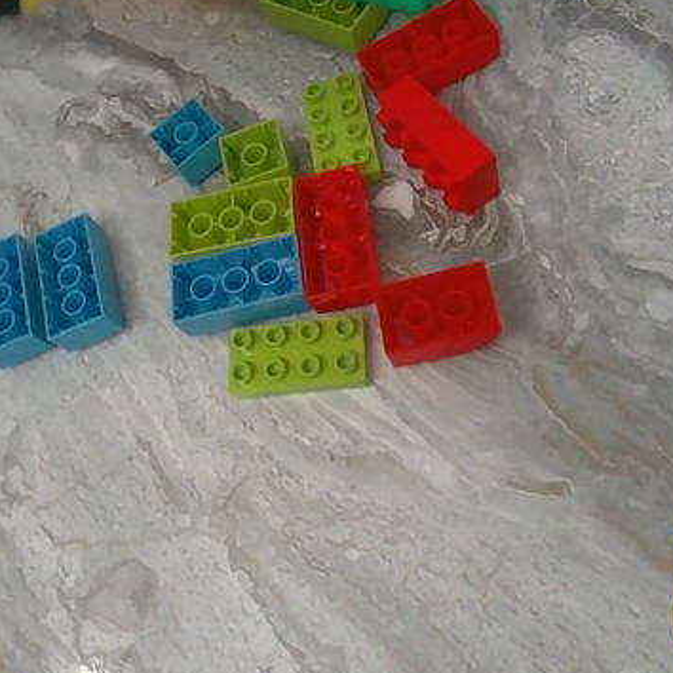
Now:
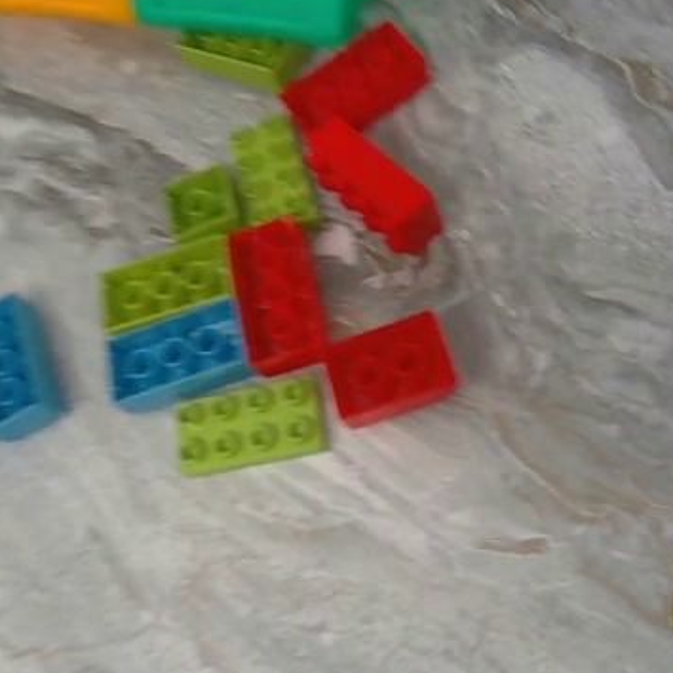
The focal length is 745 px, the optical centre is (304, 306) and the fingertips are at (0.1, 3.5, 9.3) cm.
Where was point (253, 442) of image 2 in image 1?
[301, 370]
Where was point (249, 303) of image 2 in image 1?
[310, 242]
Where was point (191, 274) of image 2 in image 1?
[257, 211]
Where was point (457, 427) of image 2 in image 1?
[494, 375]
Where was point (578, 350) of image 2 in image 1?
[617, 315]
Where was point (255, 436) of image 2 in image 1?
[303, 365]
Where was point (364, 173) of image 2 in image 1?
[431, 132]
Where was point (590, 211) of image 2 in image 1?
[641, 189]
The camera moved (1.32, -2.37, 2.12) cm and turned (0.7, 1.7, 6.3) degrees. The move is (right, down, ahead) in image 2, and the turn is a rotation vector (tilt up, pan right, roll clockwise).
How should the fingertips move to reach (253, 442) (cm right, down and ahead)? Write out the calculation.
Match in image 1: (301, 370)
Lens distortion: small
Corrected for the turn = (301, 370) rotated by (-0.7, -1.7, -6.3) degrees = (286, 380)
Shift in y = 380 − 442 = -62 px
Pixels from centre = 380 − 306 = 74 px
Depth = (focal length × move down − pixels from centre × move ahead) ÷ shift = (745 × (-2.37) − 74 × 2.12) ÷ (-62) = (-1765.65 − 156.88) ÷ (-62) = -1922.53 ÷ (-62) = 31.0 cm
Right of the camera = (x − centre x) × depth ÷ focal length = (253 − 304) × 31.0 ÷ 745 = -2.1 cm
Down from the camera = (y − centre y) × depth ÷ focal length = (442 − 306) × 31.0 ÷ 745 = 5.7 cm
Offset = (right, down, depth) − fingertips = (-2.1, 5.7, 31.0) − (0.1, 3.5, 9.3) = (-2.2, 2.2, 21.7) cm
Between the fingers? no
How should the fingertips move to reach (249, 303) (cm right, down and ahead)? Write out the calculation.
Match in image 1: (310, 242)
Lens distortion: small
Corrected for the turn = (310, 242) rotated by (-0.7, -1.7, -6.3) degrees = (281, 252)
Shift in y = 252 − 303 = -51 px
Pixels from centre = 252 − 306 = -54 px
Depth = (focal length × move down − pixels from centre × move ahead) ÷ shift = (745 × (-2.37) − (-54) × 2.12) ÷ (-51) = (-1765.65 − (-114.48)) ÷ (-51) = -1651.17 ÷ (-51) = 32.4 cm
Right of the camera = (x − centre x) × depth ÷ focal length = (249 − 304) × 32.4 ÷ 745 = -2.4 cm
Down from the camera = (y − centre y) × depth ÷ focal length = (303 − 306) × 32.4 ÷ 745 = -0.1 cm
Offset = (right, down, depth) − fingertips = (-2.4, -0.1, 32.4) − (0.1, 3.5, 9.3) = (-2.5, -3.6, 23.1) cm
Between the fingers? no
